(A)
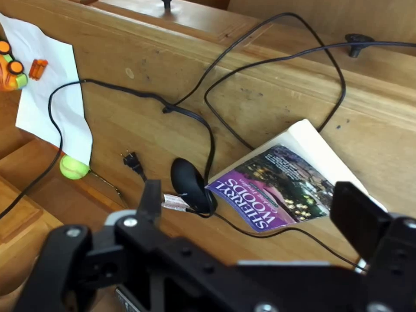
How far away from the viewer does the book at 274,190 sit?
0.378 m
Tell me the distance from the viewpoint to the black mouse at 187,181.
0.496 m
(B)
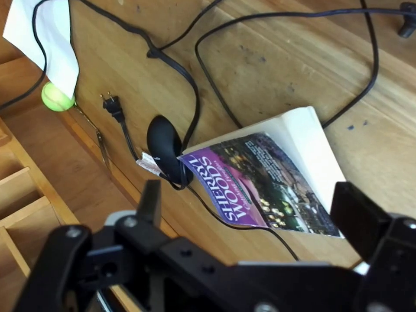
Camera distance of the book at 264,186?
0.284 m
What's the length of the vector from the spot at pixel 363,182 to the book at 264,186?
0.076 m
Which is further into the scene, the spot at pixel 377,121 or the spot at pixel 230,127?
the spot at pixel 230,127
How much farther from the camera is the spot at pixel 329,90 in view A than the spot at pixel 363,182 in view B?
0.057 m
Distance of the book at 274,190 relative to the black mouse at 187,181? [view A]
0.160 m
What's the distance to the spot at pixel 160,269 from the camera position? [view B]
0.091 m
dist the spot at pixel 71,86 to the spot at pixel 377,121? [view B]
0.547 m
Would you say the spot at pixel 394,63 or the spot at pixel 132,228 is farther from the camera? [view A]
the spot at pixel 394,63
